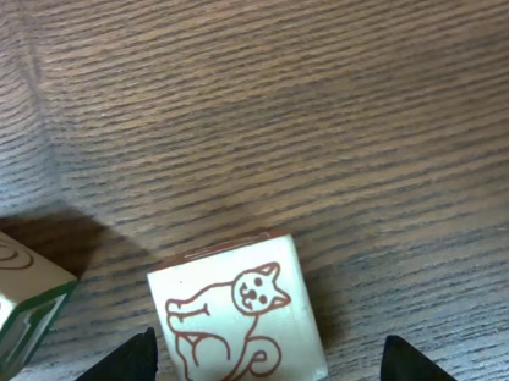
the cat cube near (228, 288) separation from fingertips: 0.028 metres
